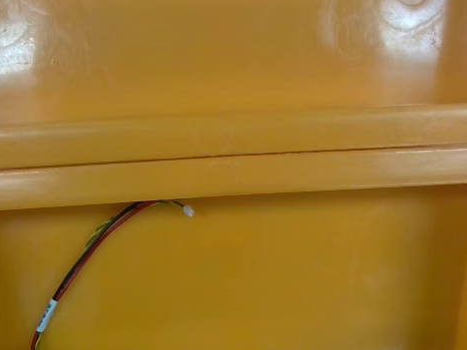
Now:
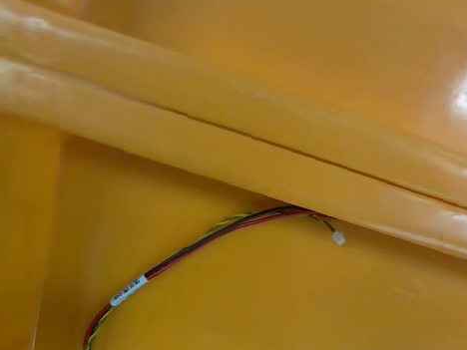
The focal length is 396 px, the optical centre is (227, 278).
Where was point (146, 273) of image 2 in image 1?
[53, 296]
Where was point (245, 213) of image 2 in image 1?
[110, 219]
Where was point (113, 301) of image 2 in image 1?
[38, 328]
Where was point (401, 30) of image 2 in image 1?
[164, 26]
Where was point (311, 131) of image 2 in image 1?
[73, 145]
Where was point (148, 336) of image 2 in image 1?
[79, 346]
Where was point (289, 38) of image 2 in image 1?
[79, 68]
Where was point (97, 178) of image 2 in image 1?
out of view
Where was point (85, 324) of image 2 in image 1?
out of view
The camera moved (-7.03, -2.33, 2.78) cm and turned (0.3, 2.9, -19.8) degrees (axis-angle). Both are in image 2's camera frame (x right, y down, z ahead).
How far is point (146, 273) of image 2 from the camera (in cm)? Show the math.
In image 1: (53, 296)
Lens distortion: small
With the camera's turn undone = (53, 296) rotated by (-0.3, -2.9, 19.8) degrees = (33, 234)
Parallax in x = 33 − 146 = -113 px
Pixels from centre = 33 − 227 = -194 px
Depth = (focal length × move right − pixels from centre × move ahead) ÷ parallax = (396 × (-7.03) − (-194) × 2.78) ÷ (-113) = (-2783.88 − (-539.32)) ÷ (-113) = -2244.56 ÷ (-113) = 19.9 cm
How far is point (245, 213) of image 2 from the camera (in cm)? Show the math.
In image 1: (110, 219)
Lens distortion: small
With the camera's turn undone = (110, 219) rotated by (-0.3, -2.9, 19.8) degrees = (116, 180)
Parallax in x = 116 − 245 = -129 px
Pixels from centre = 116 − 227 = -111 px
Depth = (focal length × move right − pixels from centre × move ahead) ÷ parallax = (396 × (-7.03) − (-111) × 2.78) ÷ (-129) = (-2783.88 − (-308.58)) ÷ (-129) = -2475.3 ÷ (-129) = 19.2 cm
